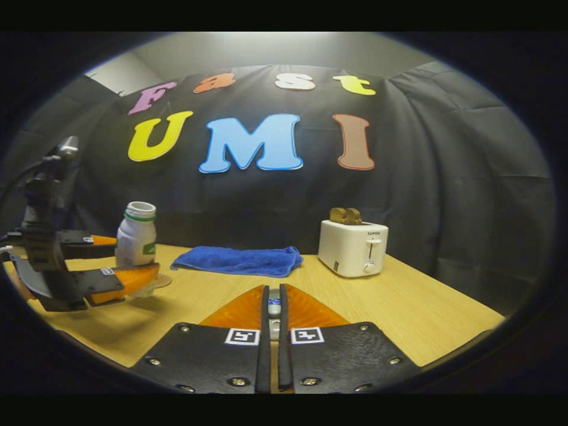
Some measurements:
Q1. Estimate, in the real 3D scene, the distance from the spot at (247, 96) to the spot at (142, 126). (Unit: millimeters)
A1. 504 mm

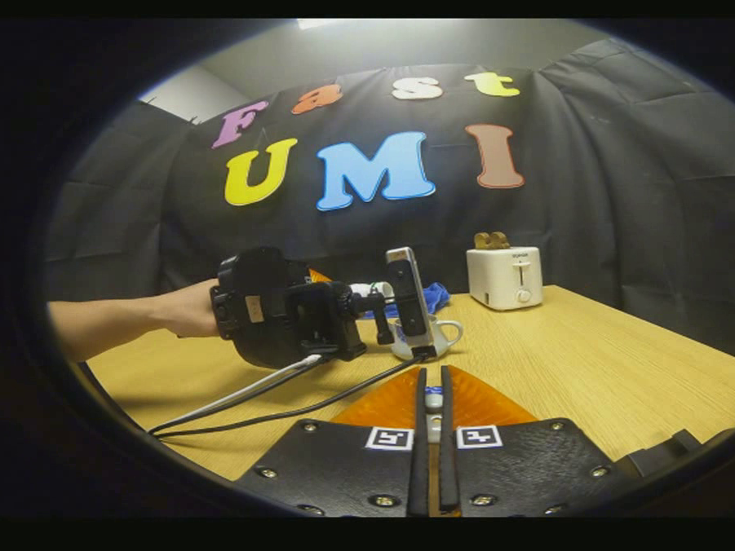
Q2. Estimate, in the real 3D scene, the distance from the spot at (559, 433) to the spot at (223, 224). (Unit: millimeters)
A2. 1051 mm

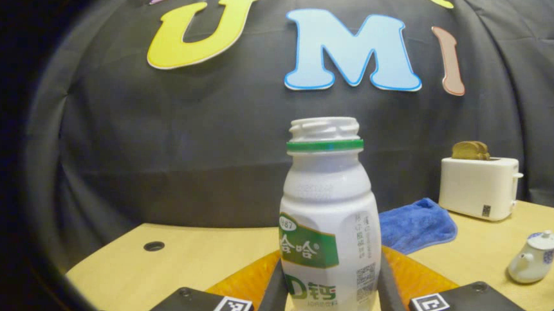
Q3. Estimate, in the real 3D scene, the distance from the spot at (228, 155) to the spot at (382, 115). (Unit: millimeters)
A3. 390 mm

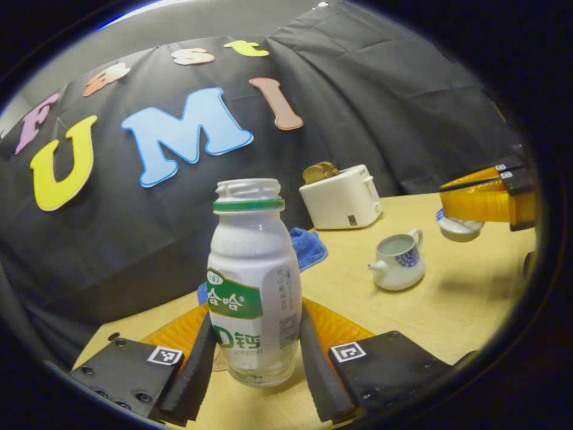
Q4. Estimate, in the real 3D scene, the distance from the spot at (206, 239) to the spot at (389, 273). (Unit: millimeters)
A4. 464 mm

